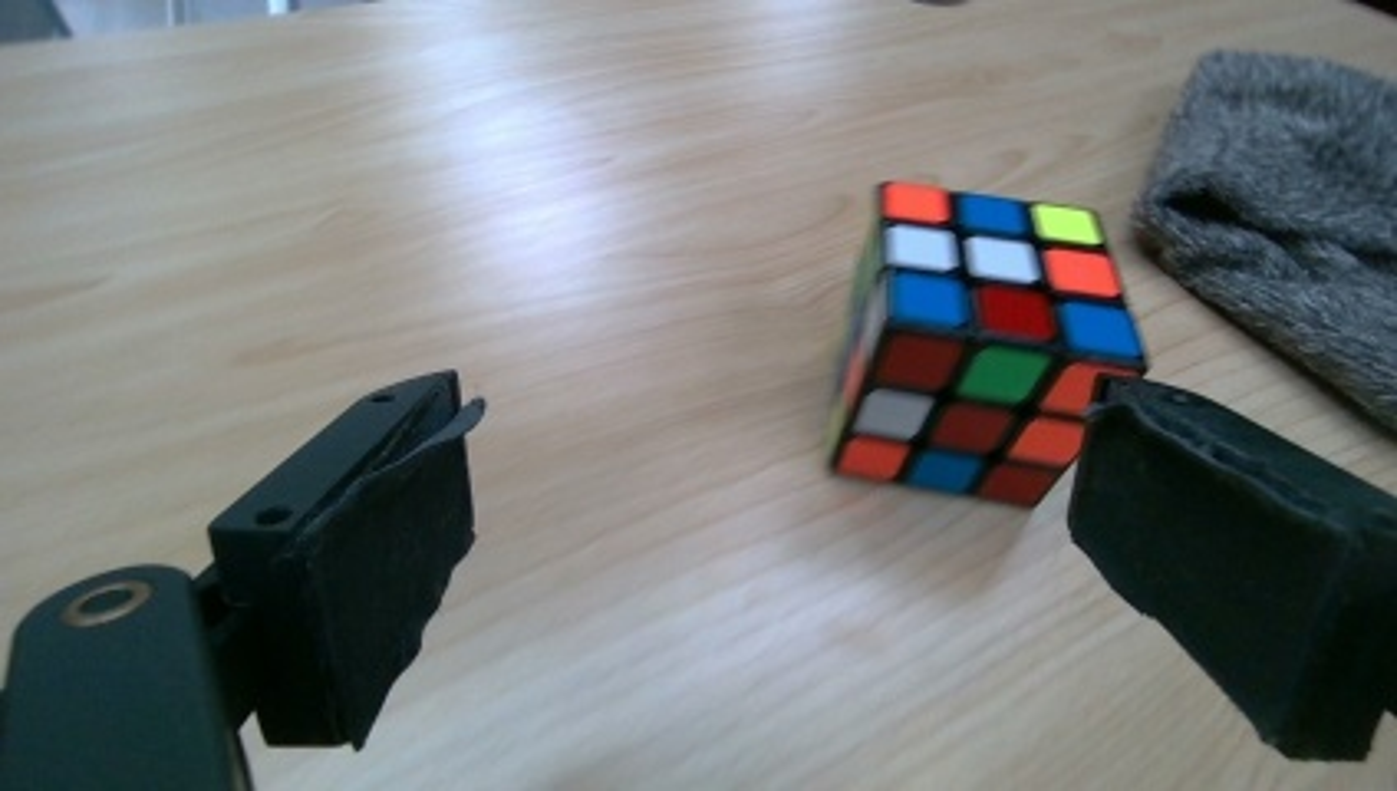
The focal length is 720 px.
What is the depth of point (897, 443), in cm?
17.7
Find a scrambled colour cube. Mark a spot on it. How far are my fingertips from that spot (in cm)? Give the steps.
Where the fingertips would meet: at (758, 442), depth ≈ 11.4 cm
Scrambled colour cube: at (986, 347), depth ≈ 15.0 cm
Ahead = object depth − fingertip depth = 15.0 − 11.4 = 3.6 cm
Right of the fingertips ≈ 5.1 cm
Down from the fingertips ≈ -1.7 cm
Distance = √(ahead² + right² + down²) = √(3.6² + 5.1² + (-1.7)²) = 6.5 cm
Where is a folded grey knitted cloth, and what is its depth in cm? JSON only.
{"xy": [1286, 212], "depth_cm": 25.1}
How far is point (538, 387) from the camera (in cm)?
20.7
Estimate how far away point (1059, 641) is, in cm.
16.5
